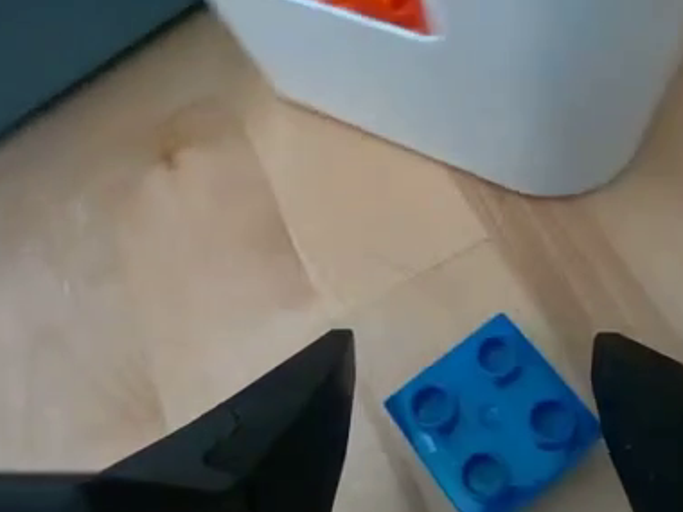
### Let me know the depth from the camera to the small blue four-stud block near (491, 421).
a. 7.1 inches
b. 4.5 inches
b. 4.5 inches

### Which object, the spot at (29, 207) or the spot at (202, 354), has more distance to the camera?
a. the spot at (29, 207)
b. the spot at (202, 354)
a. the spot at (29, 207)

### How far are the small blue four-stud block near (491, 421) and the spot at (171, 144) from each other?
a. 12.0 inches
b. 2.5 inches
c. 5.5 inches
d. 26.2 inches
c. 5.5 inches

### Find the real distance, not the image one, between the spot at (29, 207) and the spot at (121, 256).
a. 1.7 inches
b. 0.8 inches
a. 1.7 inches

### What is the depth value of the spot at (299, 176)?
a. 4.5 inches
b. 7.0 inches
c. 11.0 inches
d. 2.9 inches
b. 7.0 inches

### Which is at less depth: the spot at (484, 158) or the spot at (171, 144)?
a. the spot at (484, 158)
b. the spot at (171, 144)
a. the spot at (484, 158)

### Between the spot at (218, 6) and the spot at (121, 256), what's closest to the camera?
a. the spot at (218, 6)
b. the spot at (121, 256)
a. the spot at (218, 6)

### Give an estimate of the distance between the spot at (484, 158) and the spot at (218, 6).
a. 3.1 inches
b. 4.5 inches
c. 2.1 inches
a. 3.1 inches

